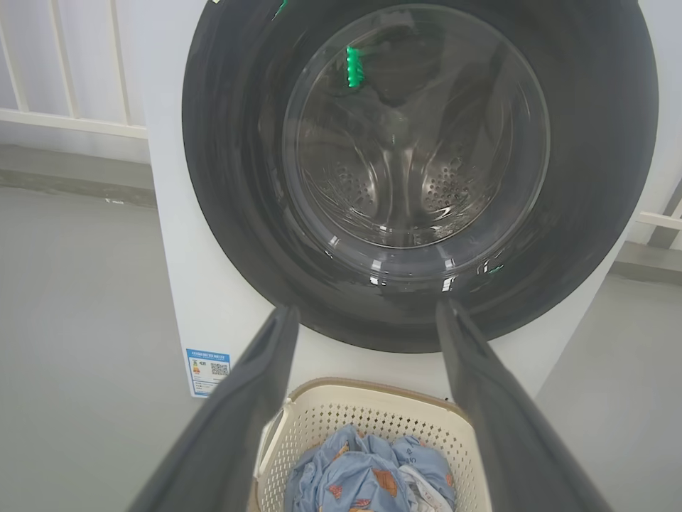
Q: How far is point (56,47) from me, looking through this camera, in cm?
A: 108.6 centimeters.
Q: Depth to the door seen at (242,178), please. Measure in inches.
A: 15.4 inches.
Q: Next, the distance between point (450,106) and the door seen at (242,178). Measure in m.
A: 0.241 meters.
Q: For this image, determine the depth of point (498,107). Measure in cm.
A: 35.9 centimeters.
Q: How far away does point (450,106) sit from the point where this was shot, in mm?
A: 378 millimeters.
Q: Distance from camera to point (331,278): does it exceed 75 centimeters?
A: No.
